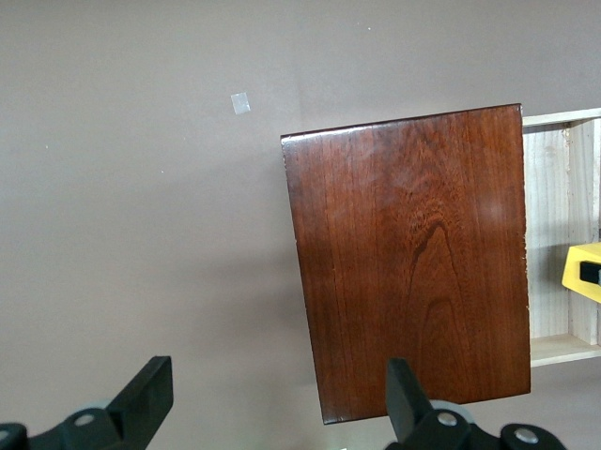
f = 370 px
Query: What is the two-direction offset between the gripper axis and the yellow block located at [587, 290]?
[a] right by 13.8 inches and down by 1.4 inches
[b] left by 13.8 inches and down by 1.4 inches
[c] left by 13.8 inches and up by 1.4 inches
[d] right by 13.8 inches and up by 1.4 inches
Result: [a]
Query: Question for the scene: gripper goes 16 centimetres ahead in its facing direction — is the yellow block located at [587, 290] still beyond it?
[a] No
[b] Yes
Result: [b]
